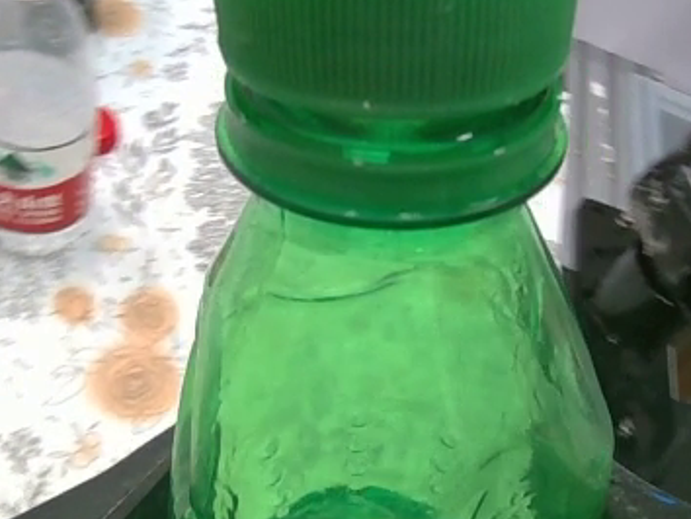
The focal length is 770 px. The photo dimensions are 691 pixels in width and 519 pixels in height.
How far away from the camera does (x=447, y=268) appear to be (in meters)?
0.07

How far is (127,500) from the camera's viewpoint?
97mm

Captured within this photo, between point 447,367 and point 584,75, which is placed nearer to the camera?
point 447,367

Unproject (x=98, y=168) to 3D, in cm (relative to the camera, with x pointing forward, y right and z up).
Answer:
(47.0, -14.6, 5.3)

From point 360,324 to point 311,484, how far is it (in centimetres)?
1.8

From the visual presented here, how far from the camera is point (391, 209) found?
67mm

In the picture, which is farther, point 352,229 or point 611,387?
point 611,387

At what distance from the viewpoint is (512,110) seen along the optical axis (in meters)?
0.07

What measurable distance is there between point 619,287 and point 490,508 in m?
0.42

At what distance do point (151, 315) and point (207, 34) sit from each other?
239 mm

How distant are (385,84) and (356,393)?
30 mm

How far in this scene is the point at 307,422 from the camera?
0.08 meters

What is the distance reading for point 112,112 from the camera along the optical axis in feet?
1.64

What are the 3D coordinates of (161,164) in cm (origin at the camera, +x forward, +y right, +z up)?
(48.5, -11.3, 5.7)

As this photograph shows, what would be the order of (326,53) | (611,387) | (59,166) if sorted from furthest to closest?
1. (611,387)
2. (59,166)
3. (326,53)

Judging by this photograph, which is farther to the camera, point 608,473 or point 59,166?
point 59,166

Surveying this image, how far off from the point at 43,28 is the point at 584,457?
0.30m

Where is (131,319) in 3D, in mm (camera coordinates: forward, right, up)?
(417, -115, -33)

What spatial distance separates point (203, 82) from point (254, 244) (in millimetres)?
481

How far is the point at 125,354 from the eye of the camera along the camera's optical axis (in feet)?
1.32

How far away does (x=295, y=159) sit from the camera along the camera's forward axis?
6.7cm

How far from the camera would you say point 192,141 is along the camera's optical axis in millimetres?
504

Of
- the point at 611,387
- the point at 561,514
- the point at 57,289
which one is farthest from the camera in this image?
the point at 611,387
